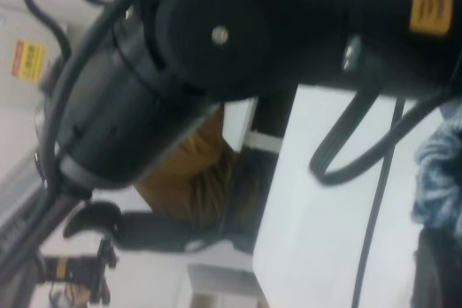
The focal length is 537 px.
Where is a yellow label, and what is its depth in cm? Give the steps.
Pixel: (28, 60)
Endpoints: (24, 79), (33, 42)
Apparent size = sqrt((33 - 24)**2 + (79 - 42)**2) = 38 px
Real size ~ 21.9 cm
Depth = focal length * real size / apparent size = 537 * 21.9 / 38 = 309.5 cm
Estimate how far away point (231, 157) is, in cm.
208.7
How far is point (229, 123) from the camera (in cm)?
200.0
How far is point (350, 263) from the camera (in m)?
0.56
